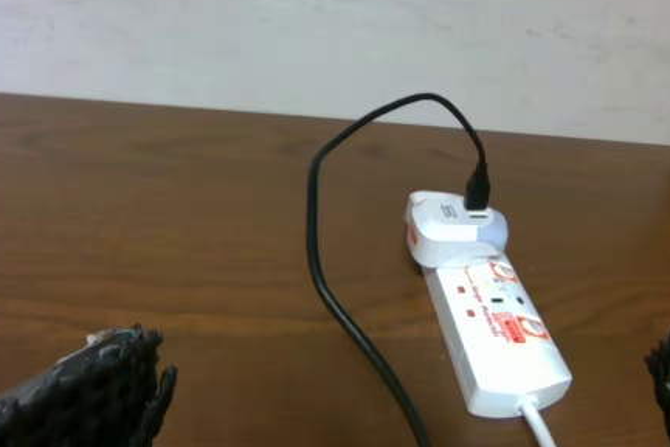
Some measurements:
Looking at the image, how far left or right of the fingertips is the white adapter near [514, 373]? Round it. Tell me briefly.
Around 7 cm to the right.
How far off is the white adapter near [514, 373] from whoever took this picture? Round it. Tell me briefly.
28 cm or so.
